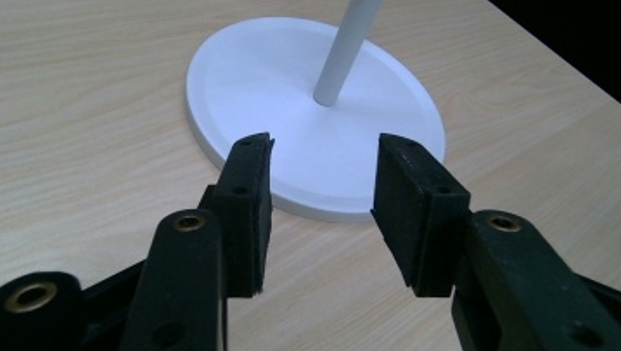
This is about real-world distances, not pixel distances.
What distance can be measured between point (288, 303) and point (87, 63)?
21.9 centimetres

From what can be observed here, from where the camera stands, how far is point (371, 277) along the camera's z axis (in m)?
0.230

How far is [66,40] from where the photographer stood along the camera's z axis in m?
0.269

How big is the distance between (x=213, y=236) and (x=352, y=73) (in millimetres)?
281

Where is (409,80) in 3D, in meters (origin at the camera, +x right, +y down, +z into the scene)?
(0.090, -0.087, 0.344)

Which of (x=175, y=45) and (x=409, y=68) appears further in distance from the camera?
(x=409, y=68)

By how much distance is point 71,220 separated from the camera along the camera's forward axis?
0.197m

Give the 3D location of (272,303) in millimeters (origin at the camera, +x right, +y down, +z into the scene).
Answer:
(-21, 69, 203)

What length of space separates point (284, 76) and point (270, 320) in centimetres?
18.4

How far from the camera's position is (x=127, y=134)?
0.238m

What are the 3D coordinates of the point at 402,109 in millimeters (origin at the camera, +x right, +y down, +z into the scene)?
(77, -55, 317)

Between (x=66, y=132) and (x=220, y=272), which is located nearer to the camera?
(x=220, y=272)

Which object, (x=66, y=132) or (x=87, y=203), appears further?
(x=66, y=132)

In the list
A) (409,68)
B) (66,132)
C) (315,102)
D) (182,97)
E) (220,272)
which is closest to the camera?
(220,272)

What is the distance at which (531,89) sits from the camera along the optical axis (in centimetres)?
42.6

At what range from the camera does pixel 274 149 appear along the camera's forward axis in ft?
0.825

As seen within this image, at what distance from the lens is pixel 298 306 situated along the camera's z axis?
0.206m

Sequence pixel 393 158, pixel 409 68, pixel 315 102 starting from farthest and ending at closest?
pixel 409 68 > pixel 315 102 > pixel 393 158

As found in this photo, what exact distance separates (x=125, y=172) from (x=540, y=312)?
222mm

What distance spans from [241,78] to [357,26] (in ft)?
0.311

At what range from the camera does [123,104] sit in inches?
9.87

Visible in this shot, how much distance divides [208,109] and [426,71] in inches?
9.29

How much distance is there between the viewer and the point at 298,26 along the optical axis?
0.344 metres
